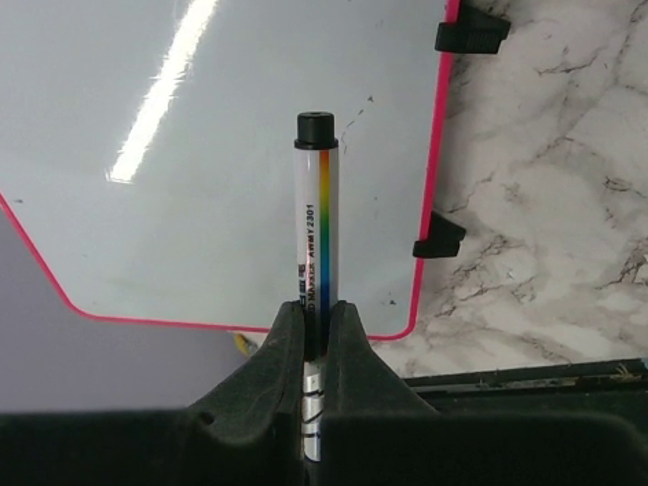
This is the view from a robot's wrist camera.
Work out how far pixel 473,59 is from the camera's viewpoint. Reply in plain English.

Pixel 473,59 sits 29.0 cm from the camera.

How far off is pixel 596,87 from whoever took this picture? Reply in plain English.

Looking through the camera, pixel 596,87 is about 25.8 cm away.

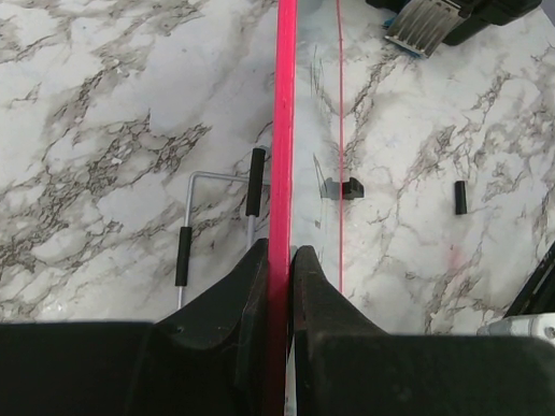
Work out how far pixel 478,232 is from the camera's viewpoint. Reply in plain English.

Pixel 478,232 sits 49.8 cm from the camera.

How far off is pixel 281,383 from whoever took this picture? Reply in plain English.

Looking through the camera, pixel 281,383 is about 10.5 cm away.

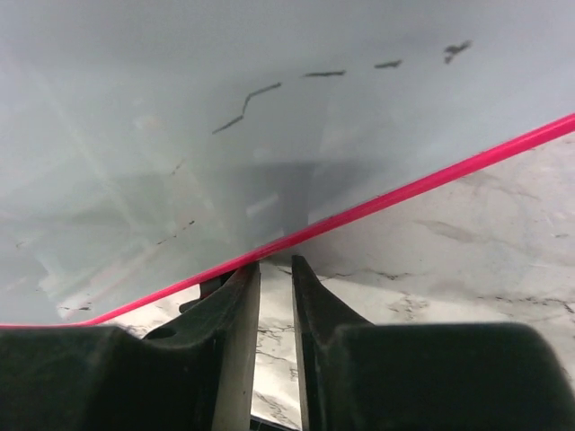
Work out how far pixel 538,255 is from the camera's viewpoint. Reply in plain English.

Pixel 538,255 sits 11.5 cm from the camera.

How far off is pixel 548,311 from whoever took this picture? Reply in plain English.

Looking through the camera, pixel 548,311 is about 12.5 cm away.

